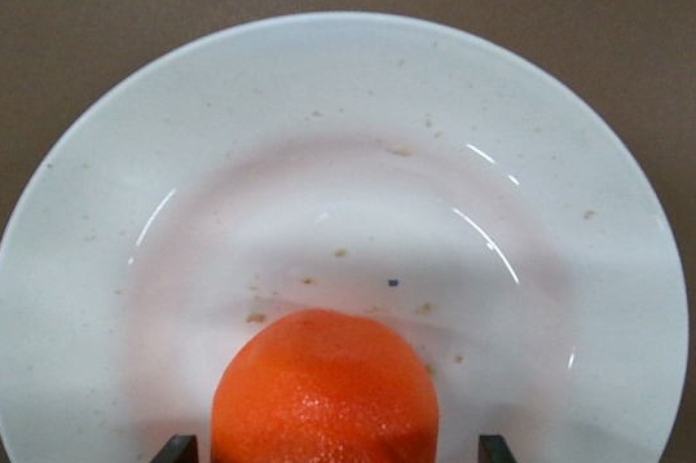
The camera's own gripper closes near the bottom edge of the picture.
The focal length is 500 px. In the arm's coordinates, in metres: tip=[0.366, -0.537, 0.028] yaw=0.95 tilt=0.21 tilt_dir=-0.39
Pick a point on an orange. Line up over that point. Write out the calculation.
Orange: at (324, 420)
Going straight down, the gripper lands at: (338, 448)
Error right in the picture ≈ -0.003 m
Error up in the picture ≈ 0.028 m
Picture right, in the arm's axes = (cos(yaw), sin(yaw)) = (cos(0.95), sin(0.95)) = (0.582, 0.813)
Picture up, in the arm's axes = (-sin(yaw), cos(yaw)) = (-0.813, 0.582)
Move = error right × picture right + error up × picture up = -0.003 × (0.582, 0.813) + 0.028 × (-0.813, 0.582) = (-0.025, 0.014) m
New position = tip + move = (0.366, -0.537) + (-0.025, 0.014) = (0.341, -0.523) m
Length of the move = √((-0.025)² + 0.014²) = 0.029 m
Lined up before the move (within 0.02 m)? 0.029 ≥ 0.02, so no
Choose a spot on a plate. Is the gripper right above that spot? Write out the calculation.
Plate: at (379, 166)
Going straight down, the gripper lands at: (338, 448)
Error right in the picture ≈ 0.017 m
Error up in the picture ≈ 0.088 m
Picture right, in the arm's axes = (cos(yaw), sin(yaw)) = (cos(0.95), sin(0.95)) = (0.582, 0.813)
Picture up, in the arm's axes = (-sin(yaw), cos(yaw)) = (-0.813, 0.582)
Move = error right × picture right + error up × picture up = 0.017 × (0.582, 0.813) + 0.088 × (-0.813, 0.582) = (-0.062, 0.065) m
New position = tip + move = (0.366, -0.537) + (-0.062, 0.065) = (0.304, -0.472) m
Length of the move = √((-0.062)² + 0.065²) = 0.090 m
Lined up (within 0.02 m)? 0.090 ≥ 0.02, so no
